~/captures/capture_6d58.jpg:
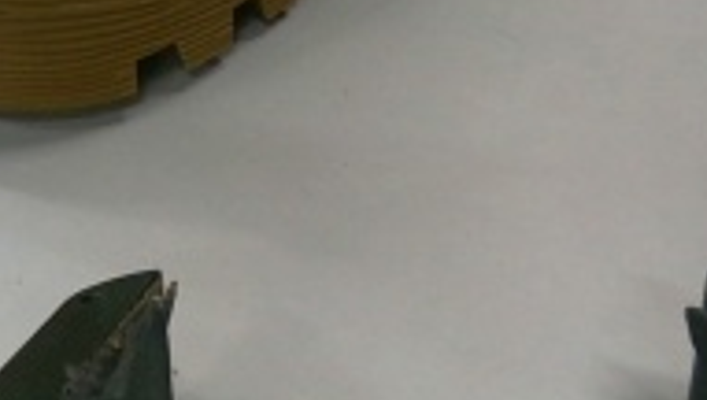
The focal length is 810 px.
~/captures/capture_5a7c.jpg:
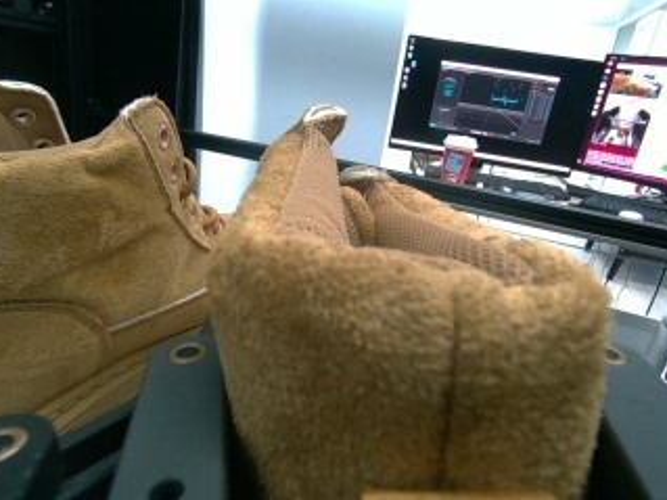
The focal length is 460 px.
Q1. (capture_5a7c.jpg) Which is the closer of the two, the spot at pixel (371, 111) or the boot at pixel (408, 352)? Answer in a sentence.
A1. The boot at pixel (408, 352) is nearer the lens.

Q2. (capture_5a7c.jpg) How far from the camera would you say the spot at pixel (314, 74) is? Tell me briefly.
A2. 1.570 m, roughly.

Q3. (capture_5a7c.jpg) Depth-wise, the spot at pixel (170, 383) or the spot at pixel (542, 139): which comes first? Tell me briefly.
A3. Closer: the spot at pixel (170, 383)

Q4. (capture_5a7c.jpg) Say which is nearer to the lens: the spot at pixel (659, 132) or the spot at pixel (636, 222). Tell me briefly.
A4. The spot at pixel (636, 222), it seems.

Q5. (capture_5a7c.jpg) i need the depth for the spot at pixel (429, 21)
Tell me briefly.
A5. Close to 1.483 m.

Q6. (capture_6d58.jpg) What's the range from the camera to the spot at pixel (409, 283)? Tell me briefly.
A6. Close to 0.118 m.

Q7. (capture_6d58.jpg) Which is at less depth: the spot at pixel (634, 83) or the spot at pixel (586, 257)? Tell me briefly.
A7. Going with the spot at pixel (586, 257).

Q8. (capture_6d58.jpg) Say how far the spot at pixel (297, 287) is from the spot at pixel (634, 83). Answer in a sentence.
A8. They're about 0.072 m apart.

